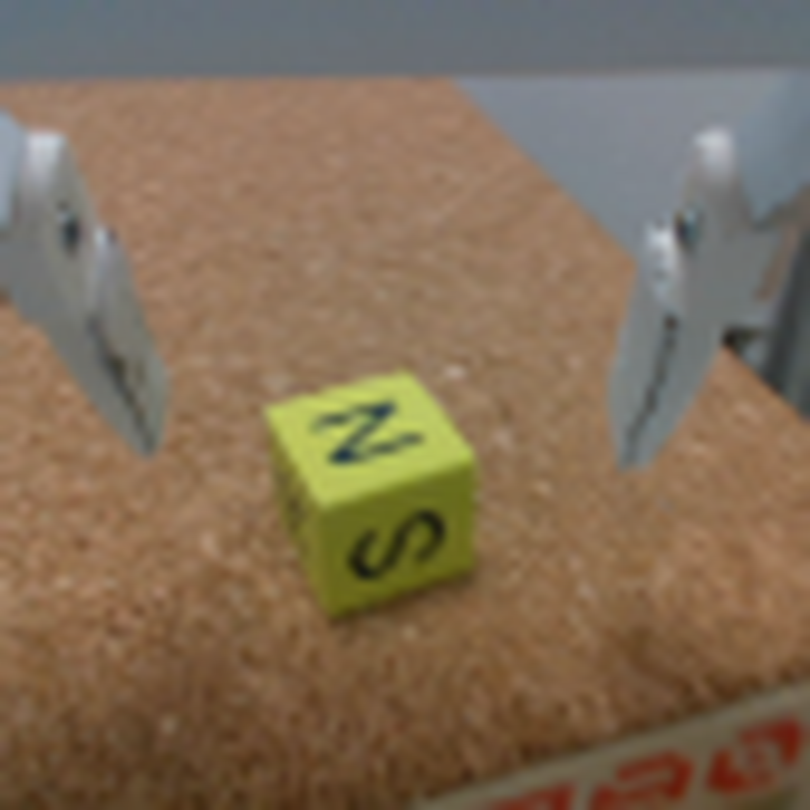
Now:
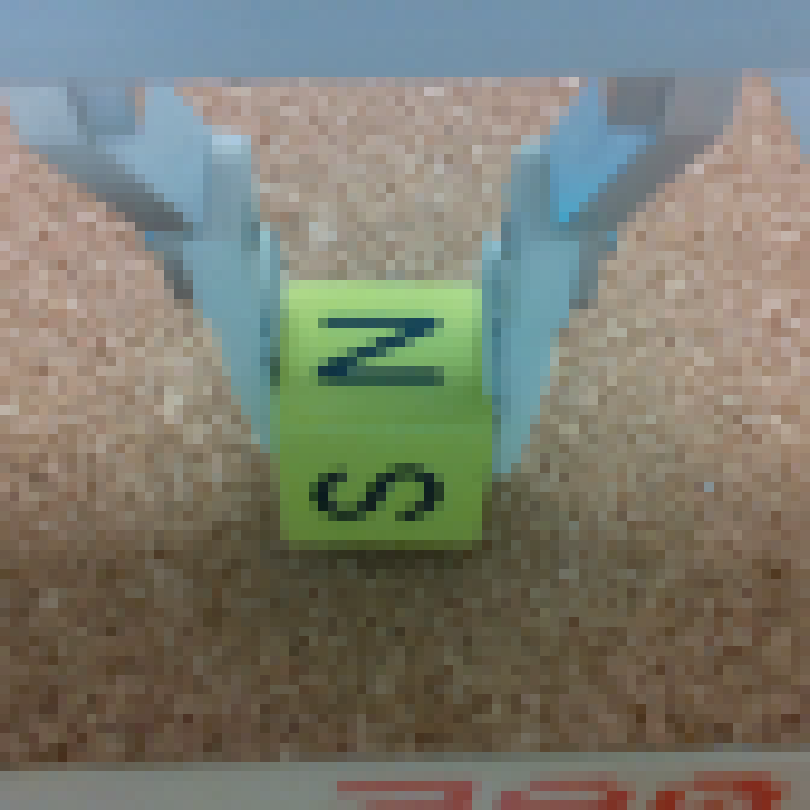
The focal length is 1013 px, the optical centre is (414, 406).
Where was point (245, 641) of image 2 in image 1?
[350, 714]
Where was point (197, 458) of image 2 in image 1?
[248, 580]
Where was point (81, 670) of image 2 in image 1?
[218, 775]
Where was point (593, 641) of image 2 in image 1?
[627, 638]
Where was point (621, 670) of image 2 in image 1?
[658, 655]
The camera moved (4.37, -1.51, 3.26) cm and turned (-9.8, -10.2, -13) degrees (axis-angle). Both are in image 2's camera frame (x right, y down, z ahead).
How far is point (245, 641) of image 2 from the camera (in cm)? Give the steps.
Same point in image 1: (350, 714)
Lens distortion: small
Without the rotation = (350, 714) rotated by (9.8, 10.2, 13) degrees = (483, 532)
Disparity in x = 483 − 245 = 238 px
Pixels from centre = 483 − 414 = 69 px
Depth = (focal length × move right − pixels from centre × move ahead) ÷ disparity = (1013 × 4.37 − 69 × 3.26) ÷ 238 = (4426.81 − 224.94) ÷ 238 = 4201.87 ÷ 238 = 17.7 cm
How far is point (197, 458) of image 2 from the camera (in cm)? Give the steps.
Same point in image 1: (248, 580)
Lens distortion: small
Without the rotation = (248, 580) rotated by (9.8, 10.2, 13) degrees = (415, 384)
Disparity in x = 415 − 197 = 218 px
Pixels from centre = 415 − 414 = 1 px
Depth = (focal length × move right − pixels from centre × move ahead) ÷ disparity = (1013 × 4.37 − 1 × 3.26) ÷ 218 = (4426.81 − 3.26) ÷ 218 = 4423.55 ÷ 218 = 20.3 cm
